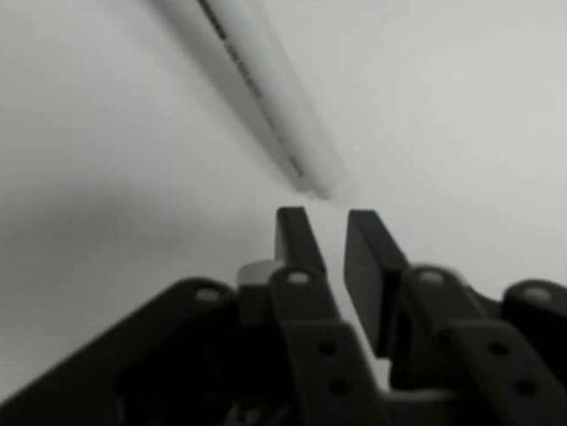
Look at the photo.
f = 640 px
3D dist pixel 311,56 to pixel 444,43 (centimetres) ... 5
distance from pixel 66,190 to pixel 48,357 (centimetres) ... 6
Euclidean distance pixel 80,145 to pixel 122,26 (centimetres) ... 4
